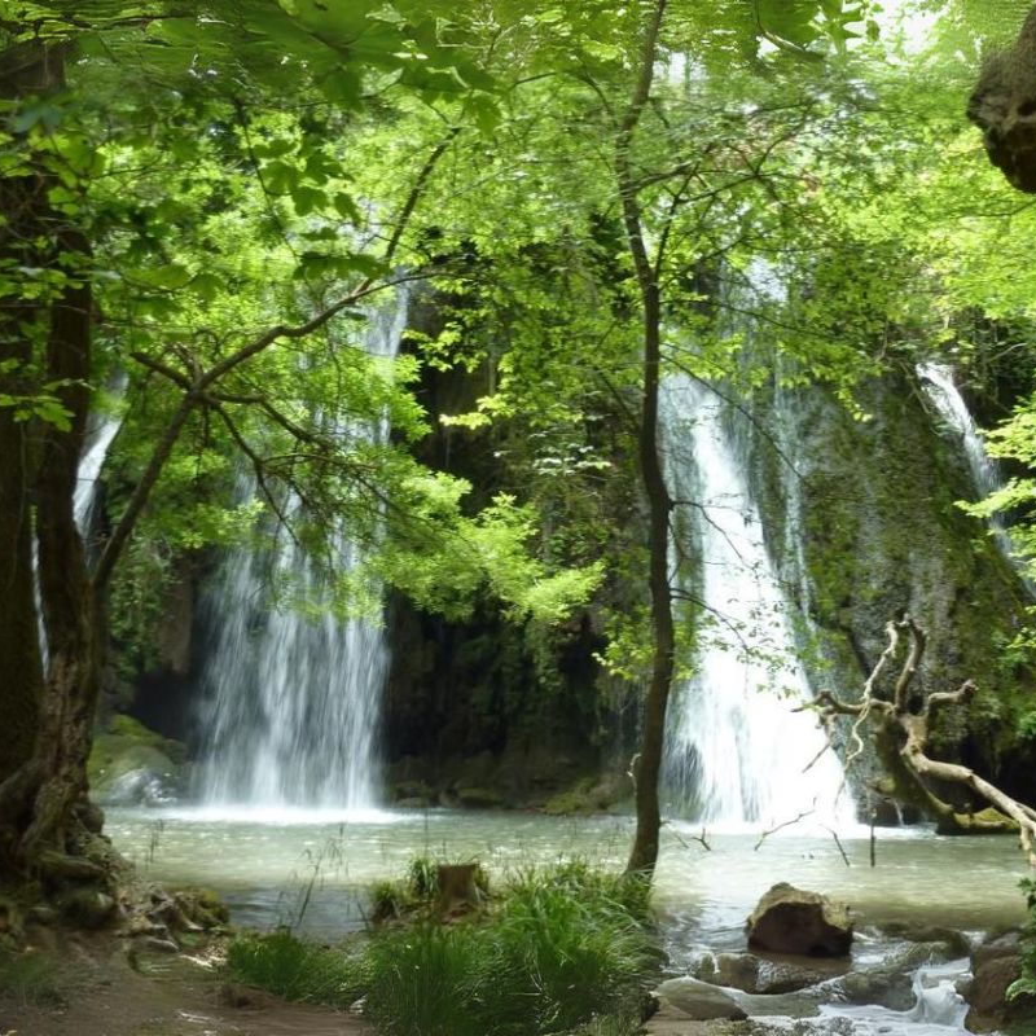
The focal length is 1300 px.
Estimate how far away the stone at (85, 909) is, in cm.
784.0
